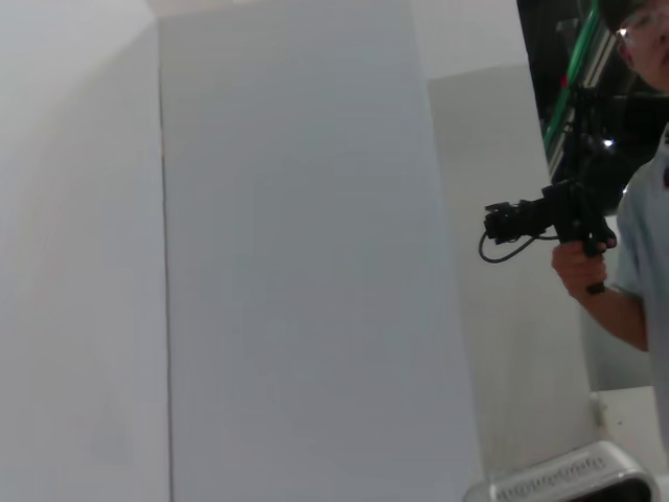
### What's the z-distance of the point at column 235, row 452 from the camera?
About 77.3 cm.

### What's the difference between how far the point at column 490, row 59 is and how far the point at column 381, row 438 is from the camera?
118.9 cm farther.

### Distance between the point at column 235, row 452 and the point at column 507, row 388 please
About 121.7 cm, straight-line.

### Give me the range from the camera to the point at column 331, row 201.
Somewhere near 86.6 cm.

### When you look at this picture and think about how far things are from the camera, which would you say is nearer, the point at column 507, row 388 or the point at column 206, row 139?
The closer one is the point at column 206, row 139.

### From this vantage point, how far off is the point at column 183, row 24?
That's 96.6 cm.

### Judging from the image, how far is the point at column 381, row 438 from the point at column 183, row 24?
I get 66.4 cm.

